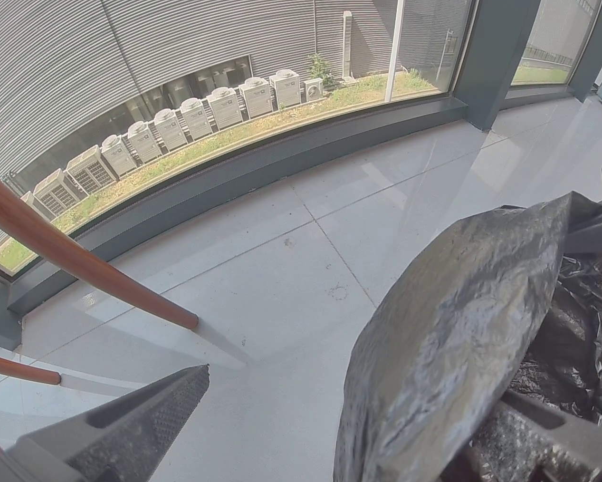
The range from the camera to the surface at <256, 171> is 51.5 centimetres.
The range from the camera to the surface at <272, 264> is 44.3 centimetres.
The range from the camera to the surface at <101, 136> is 39.5 centimetres.
